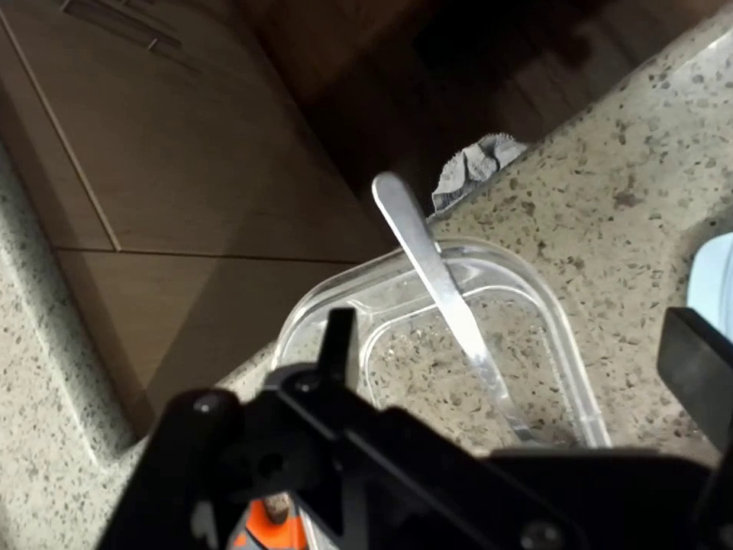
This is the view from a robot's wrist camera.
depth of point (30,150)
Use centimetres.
51.4 cm.
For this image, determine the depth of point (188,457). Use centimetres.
9.5 cm.
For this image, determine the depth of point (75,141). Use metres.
0.566 m.
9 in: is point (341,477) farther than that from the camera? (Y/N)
N.
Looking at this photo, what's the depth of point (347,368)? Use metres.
0.129 m.
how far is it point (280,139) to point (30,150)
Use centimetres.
52.8 cm.
